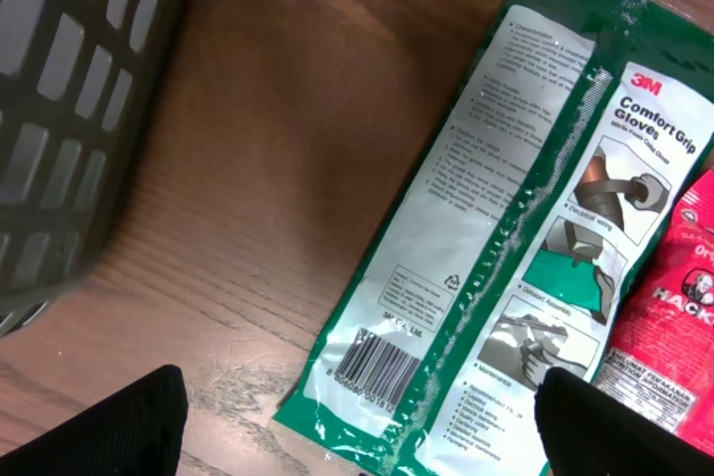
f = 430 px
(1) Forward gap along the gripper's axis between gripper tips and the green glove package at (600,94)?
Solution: 16.6 cm
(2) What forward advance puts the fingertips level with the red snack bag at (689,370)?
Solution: 8.9 cm
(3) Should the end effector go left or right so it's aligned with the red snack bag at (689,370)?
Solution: right
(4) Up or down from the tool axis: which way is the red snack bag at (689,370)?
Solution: down
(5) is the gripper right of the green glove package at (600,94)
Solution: no
